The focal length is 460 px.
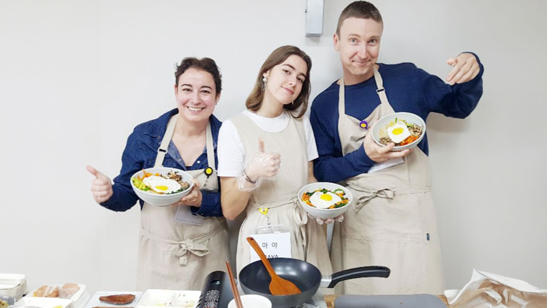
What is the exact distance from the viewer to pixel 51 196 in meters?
2.63

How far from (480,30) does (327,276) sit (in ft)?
6.25

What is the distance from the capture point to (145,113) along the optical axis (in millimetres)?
2584

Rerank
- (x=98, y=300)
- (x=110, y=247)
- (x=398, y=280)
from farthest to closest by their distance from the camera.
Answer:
(x=110, y=247) → (x=398, y=280) → (x=98, y=300)

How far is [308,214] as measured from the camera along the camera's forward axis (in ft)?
6.93

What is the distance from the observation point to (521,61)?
2.66 m

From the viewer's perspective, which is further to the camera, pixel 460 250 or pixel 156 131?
pixel 460 250

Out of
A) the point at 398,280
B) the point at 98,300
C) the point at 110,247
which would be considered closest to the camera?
the point at 98,300

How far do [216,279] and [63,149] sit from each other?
5.21ft

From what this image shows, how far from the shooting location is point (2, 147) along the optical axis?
2586 mm

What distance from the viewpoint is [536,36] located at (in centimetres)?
264

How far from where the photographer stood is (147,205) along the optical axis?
2277 millimetres

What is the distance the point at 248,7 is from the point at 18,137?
58.9 inches

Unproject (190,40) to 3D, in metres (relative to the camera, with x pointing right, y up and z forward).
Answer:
(-0.47, 0.63, 2.54)

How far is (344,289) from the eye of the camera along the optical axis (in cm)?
238

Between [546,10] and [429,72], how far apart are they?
0.76 m

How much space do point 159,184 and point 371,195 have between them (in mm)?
1027

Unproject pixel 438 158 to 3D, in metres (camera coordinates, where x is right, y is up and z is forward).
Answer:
(0.98, -0.03, 2.70)

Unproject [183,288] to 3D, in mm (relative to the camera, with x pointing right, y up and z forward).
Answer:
(-443, -660, 2230)

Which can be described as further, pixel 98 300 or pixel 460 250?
pixel 460 250

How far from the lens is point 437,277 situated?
225 centimetres

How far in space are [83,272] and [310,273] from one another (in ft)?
5.79

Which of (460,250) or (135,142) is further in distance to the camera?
(460,250)
